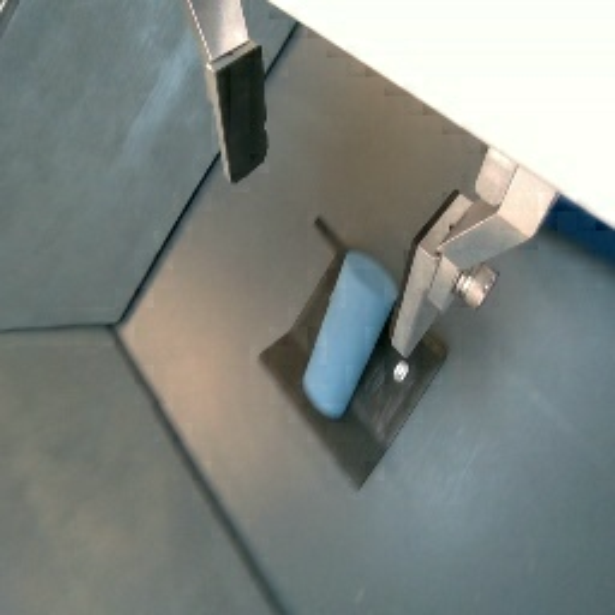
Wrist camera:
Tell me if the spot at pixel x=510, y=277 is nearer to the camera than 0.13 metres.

No

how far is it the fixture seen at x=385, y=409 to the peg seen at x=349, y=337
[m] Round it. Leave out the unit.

0.08

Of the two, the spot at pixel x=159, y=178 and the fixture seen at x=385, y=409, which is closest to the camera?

fixture seen at x=385, y=409

